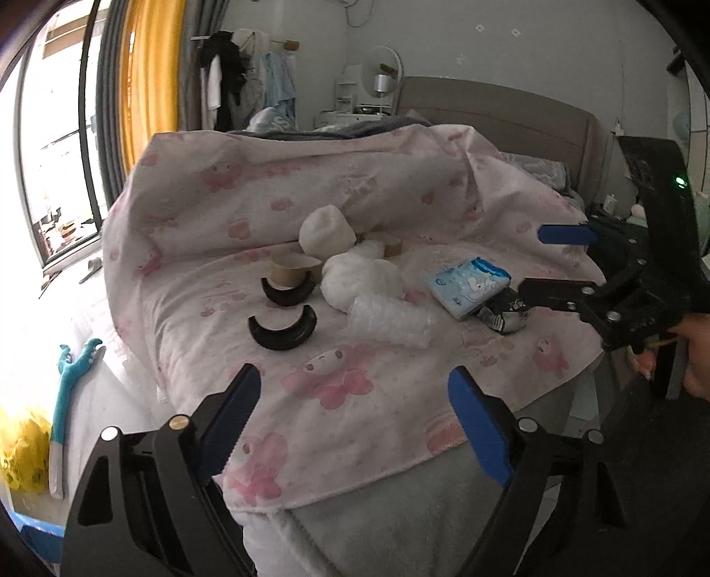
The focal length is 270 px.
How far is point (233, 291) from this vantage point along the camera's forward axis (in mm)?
260

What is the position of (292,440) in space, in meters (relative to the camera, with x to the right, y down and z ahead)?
(-0.037, 0.090, 0.148)

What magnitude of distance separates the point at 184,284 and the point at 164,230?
97 mm

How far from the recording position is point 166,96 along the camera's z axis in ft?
3.663

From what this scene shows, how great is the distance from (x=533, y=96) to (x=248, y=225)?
2.067 metres

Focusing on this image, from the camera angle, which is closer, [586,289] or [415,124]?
[586,289]

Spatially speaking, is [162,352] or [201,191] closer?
[162,352]

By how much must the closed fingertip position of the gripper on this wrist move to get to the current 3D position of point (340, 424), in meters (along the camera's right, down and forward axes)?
(-0.008, 0.046, 0.026)

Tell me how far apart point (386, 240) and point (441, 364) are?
0.215m

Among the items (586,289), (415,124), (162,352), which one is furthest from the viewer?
(415,124)

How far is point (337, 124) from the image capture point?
6.871ft

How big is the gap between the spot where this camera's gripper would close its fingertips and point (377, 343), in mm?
81

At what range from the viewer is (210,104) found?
1.226 m

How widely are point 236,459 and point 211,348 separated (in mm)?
98

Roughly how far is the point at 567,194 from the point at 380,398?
1496 millimetres

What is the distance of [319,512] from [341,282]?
0.173m

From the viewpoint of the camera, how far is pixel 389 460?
0.140 meters

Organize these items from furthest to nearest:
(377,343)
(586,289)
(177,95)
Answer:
(177,95)
(377,343)
(586,289)

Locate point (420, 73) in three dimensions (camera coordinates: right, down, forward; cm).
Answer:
(56.4, -184.3, 167.7)

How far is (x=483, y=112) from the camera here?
4.680 ft

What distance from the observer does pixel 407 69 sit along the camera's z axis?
1.720 metres

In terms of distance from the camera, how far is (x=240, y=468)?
138 mm

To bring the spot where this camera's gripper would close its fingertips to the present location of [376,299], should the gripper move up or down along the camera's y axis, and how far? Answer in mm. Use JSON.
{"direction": "up", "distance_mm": 31}

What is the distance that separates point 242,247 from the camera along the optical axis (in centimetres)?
32.1

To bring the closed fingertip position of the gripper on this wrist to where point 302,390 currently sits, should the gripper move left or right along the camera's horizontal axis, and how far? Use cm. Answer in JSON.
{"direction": "left", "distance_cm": 3.4}

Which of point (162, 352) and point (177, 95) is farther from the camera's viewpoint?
point (177, 95)

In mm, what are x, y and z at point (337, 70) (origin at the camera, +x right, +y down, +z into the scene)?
(-152, -2206, 2023)
